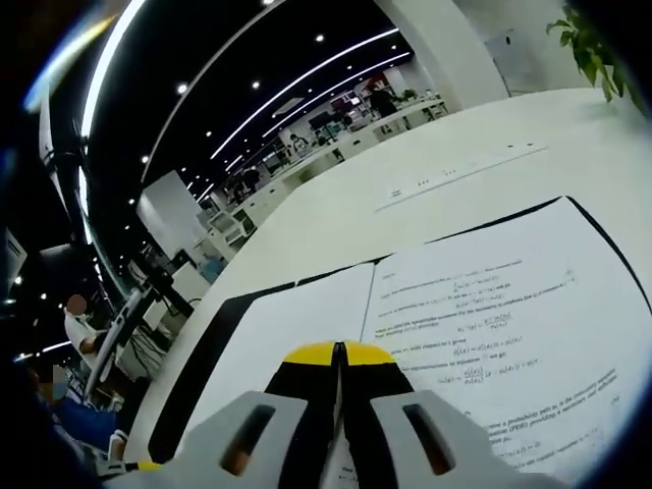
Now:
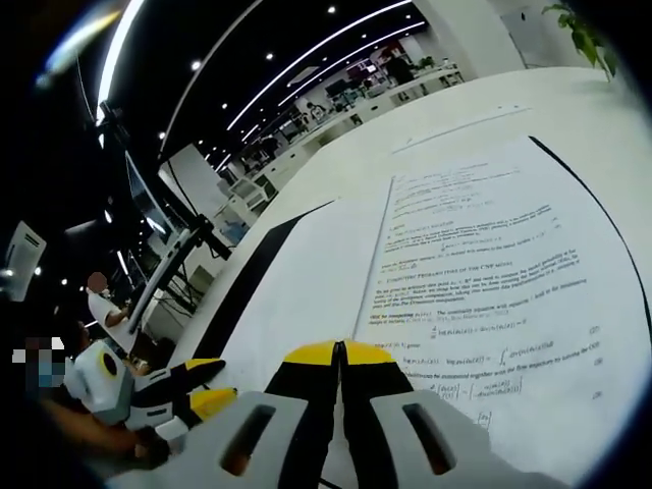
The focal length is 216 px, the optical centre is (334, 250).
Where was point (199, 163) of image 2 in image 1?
[180, 191]
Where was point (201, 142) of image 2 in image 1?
[184, 169]
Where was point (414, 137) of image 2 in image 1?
[402, 187]
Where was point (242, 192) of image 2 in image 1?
[221, 225]
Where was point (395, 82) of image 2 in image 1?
[378, 114]
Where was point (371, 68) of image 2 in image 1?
[355, 101]
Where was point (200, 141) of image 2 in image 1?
[183, 168]
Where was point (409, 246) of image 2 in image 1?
hidden
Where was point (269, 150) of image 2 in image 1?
[250, 182]
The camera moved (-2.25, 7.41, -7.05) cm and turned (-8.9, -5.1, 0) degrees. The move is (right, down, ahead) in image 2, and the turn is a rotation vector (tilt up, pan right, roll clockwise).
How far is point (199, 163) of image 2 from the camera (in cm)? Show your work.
In image 1: (180, 191)
Lens distortion: too large to triangulate
Estimated depth: about 390.0 cm
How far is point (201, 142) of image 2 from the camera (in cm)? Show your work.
In image 1: (184, 169)
Lens distortion: too large to triangulate
Estimated depth: about 417.6 cm
